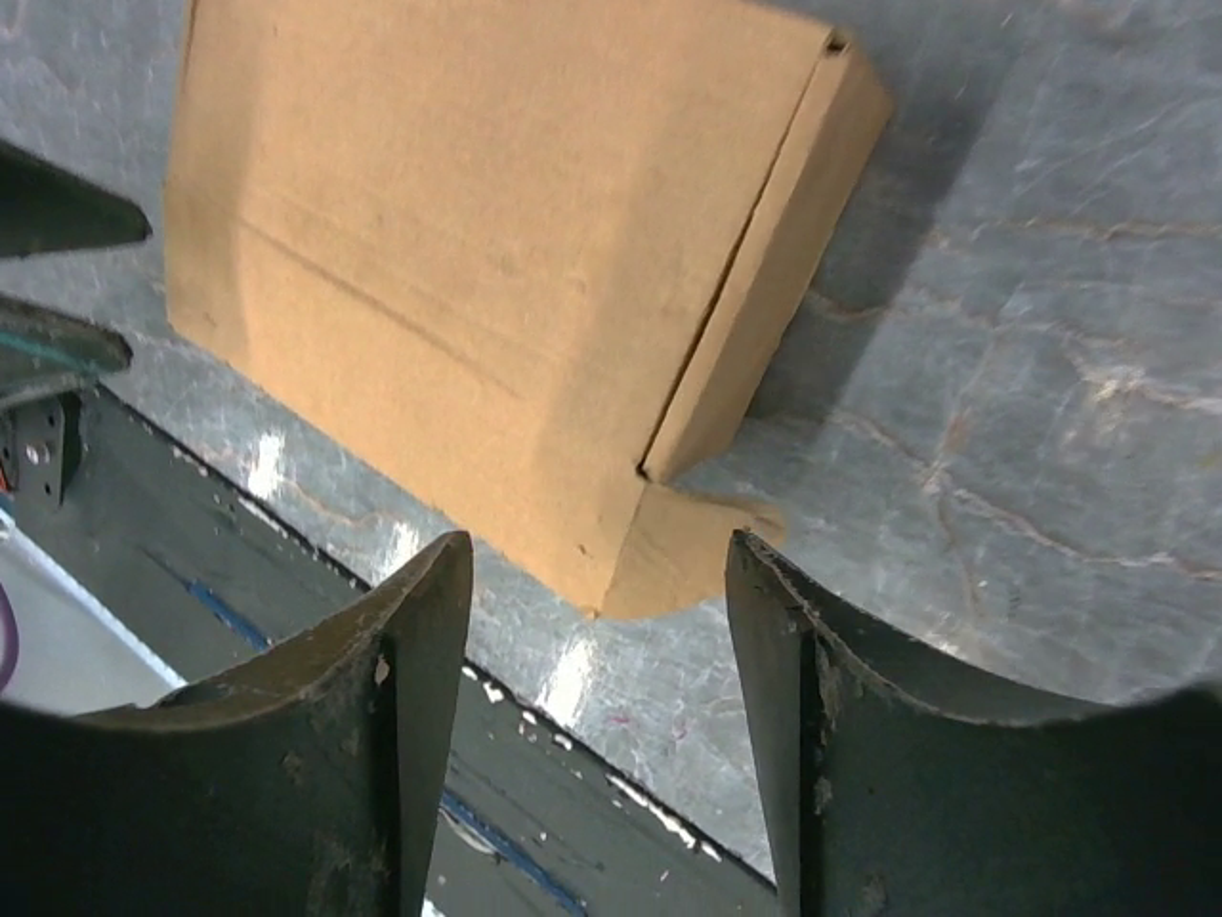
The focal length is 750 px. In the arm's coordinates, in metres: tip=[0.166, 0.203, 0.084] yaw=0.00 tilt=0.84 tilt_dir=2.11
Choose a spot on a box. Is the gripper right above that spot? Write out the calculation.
Box: pixel (506, 237)
Going straight down, the gripper lands at: (650, 521)
Gap right in the image ≈ -0.032 m
Gap up in the image ≈ 0.064 m
Image right, in the arm's axes = (cos(yaw), sin(yaw)) = (cos(0.00), sin(0.00)) = (1.000, 0.000)
Image up, in the arm's axes = (-sin(yaw), cos(yaw)) = (0.000, 1.000)
Move = gap right × image right + gap up × image up = -0.032 × (1.000, 0.000) + 0.064 × (0.000, 1.000) = (-0.032, 0.064) m
New position = tip + move = (0.166, 0.203) + (-0.032, 0.064) = (0.134, 0.267) m
Length of the move = √((-0.032)² + 0.064²) = 0.072 m
Lined up (within 0.02 m)? 0.072 ≥ 0.02, so no
